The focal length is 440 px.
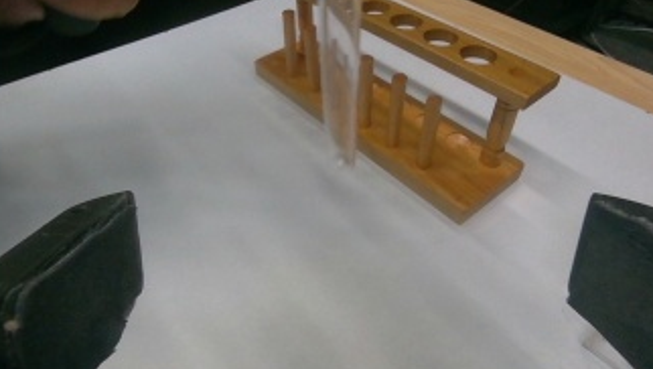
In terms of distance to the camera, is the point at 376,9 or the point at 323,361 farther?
the point at 376,9

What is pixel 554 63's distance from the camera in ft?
1.52

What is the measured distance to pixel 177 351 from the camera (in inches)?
9.21

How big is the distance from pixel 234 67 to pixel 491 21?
1.024ft

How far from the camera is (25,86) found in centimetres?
41.5

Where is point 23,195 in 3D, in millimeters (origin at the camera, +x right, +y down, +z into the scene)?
(-224, 8, 315)

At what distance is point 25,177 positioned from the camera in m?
0.33

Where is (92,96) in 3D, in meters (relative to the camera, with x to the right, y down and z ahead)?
(-0.219, -0.083, 0.403)

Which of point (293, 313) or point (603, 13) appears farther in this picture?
point (603, 13)

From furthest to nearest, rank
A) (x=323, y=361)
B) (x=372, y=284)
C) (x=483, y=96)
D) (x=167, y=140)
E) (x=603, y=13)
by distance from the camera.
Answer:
(x=603, y=13), (x=483, y=96), (x=167, y=140), (x=372, y=284), (x=323, y=361)

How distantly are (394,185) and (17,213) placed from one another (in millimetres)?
269

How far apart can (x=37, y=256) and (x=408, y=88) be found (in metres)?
0.37

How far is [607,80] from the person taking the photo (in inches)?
17.33

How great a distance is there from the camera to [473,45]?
28.3 cm

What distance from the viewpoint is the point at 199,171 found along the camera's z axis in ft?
1.09

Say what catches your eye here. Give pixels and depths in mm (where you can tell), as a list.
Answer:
- tube [341, 74]
- wooden rack [430, 134]: 286 mm

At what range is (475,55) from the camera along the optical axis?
286mm

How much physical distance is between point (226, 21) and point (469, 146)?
32.5 centimetres
